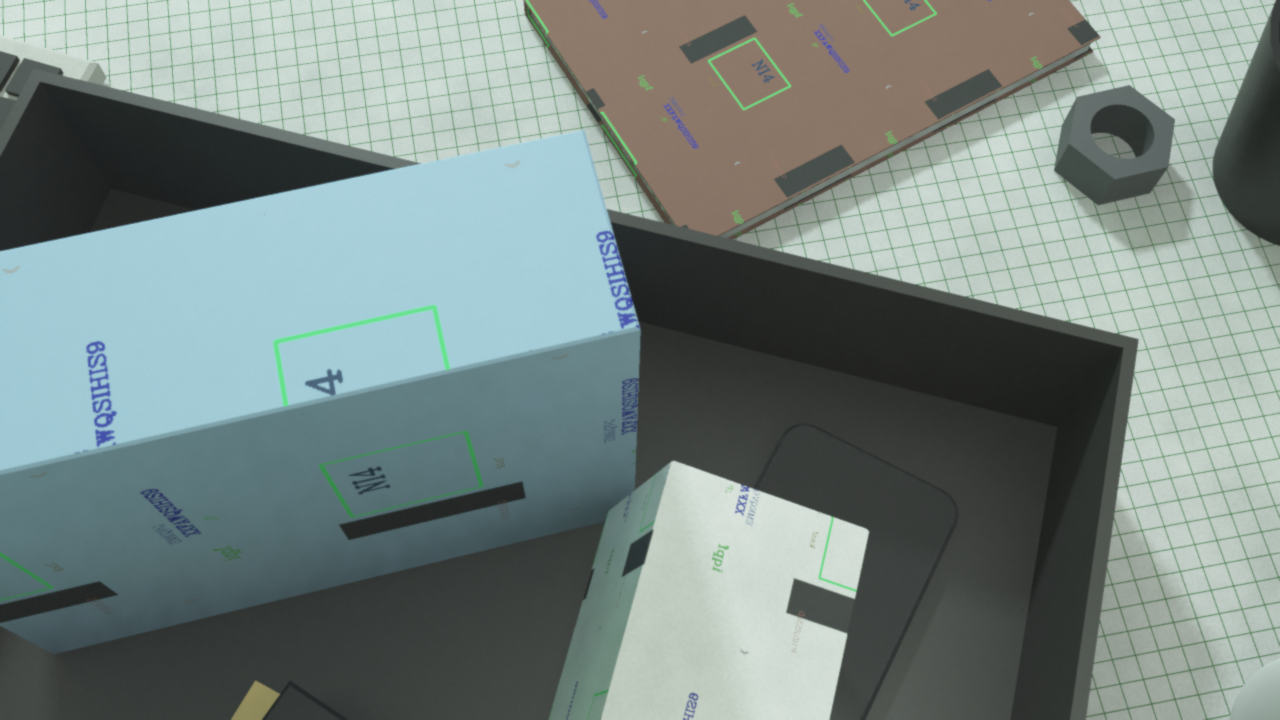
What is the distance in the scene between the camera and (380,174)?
360 mm

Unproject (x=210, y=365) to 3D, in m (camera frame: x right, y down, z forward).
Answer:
(-0.105, 0.001, 0.338)

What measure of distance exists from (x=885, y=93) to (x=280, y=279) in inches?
11.46

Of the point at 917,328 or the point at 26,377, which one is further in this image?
the point at 917,328

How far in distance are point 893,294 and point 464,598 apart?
0.586ft

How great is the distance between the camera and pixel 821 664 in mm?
392

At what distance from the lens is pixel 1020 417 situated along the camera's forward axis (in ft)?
1.660

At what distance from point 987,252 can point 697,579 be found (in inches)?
8.47

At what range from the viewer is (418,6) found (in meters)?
0.578

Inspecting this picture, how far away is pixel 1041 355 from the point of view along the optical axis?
1.503 ft

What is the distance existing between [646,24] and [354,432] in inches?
10.59

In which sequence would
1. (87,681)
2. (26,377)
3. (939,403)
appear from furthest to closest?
(939,403) → (87,681) → (26,377)

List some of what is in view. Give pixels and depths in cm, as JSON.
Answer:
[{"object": "box", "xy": [310, 391], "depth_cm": 33.6}]

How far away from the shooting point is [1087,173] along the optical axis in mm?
536

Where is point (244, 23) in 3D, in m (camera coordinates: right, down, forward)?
(-0.164, -0.140, 0.574)

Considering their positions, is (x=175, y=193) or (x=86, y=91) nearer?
(x=86, y=91)

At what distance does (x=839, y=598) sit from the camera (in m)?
0.400

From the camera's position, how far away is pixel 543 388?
0.363 meters
